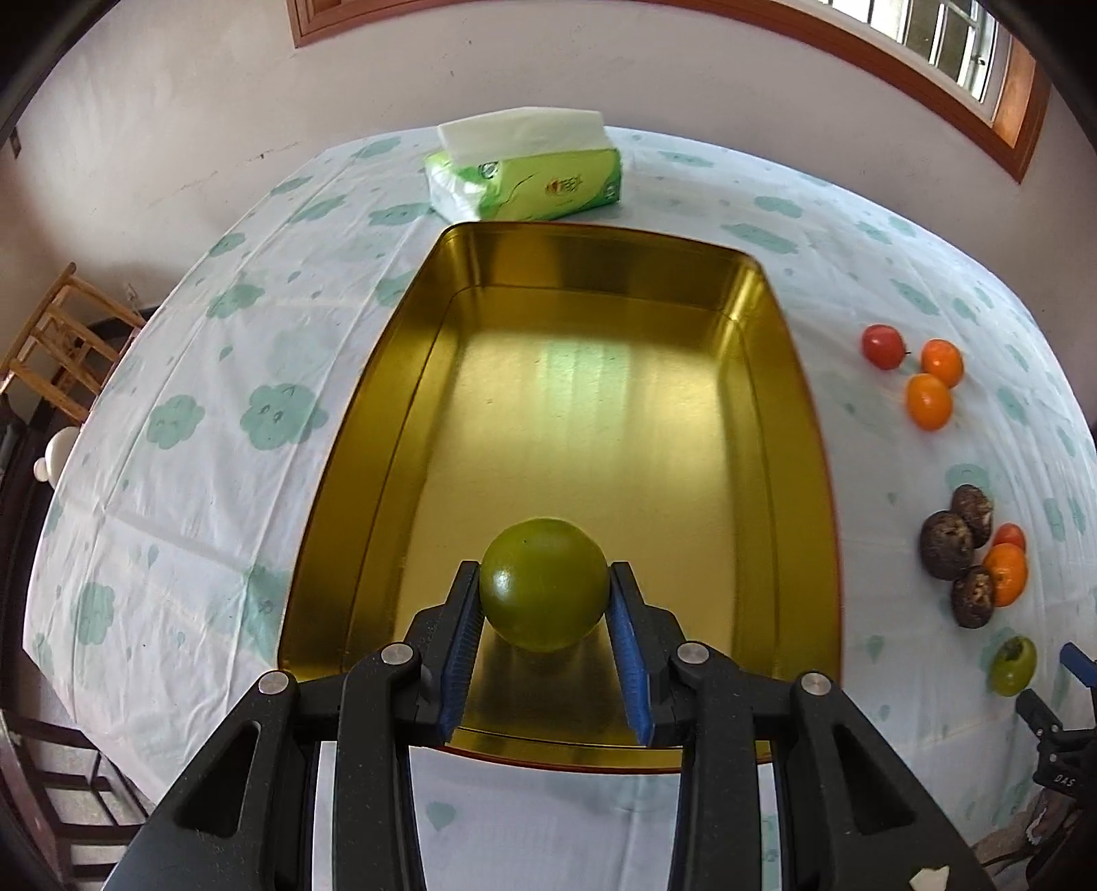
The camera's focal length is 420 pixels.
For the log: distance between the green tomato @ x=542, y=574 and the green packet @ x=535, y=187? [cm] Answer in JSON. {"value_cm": 26.7}
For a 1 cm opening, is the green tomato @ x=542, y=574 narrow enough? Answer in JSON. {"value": false}
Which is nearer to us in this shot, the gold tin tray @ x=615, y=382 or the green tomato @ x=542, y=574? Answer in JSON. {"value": "green tomato"}
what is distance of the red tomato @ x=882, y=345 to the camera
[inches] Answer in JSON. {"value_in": 8.1}
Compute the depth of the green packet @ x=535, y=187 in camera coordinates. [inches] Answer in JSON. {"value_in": 9.8}
